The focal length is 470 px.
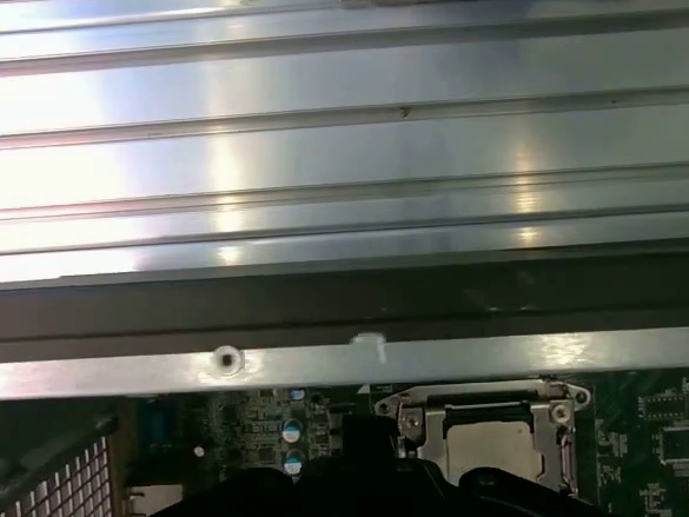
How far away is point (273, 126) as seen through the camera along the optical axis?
0.846 feet

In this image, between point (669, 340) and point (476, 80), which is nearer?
point (669, 340)

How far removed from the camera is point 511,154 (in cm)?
25.9

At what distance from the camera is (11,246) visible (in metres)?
0.250

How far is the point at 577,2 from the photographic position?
252 millimetres

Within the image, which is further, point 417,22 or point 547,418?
point 417,22

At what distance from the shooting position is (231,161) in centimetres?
25.9

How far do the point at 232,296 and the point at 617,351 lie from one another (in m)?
0.063

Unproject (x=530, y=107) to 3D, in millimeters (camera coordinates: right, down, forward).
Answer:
(103, -83, 257)

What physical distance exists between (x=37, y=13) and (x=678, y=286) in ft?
1.024

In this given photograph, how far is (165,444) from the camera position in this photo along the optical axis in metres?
0.225

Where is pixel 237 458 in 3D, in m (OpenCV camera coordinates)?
(-0.053, 0.099, 0.229)

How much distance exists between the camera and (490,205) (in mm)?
262

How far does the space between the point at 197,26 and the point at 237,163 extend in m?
0.076

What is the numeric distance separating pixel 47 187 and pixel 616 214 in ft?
1.032

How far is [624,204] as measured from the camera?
26.1 centimetres

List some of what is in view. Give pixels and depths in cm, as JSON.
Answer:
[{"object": "cpu", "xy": [491, 449], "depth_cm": 22.0}]
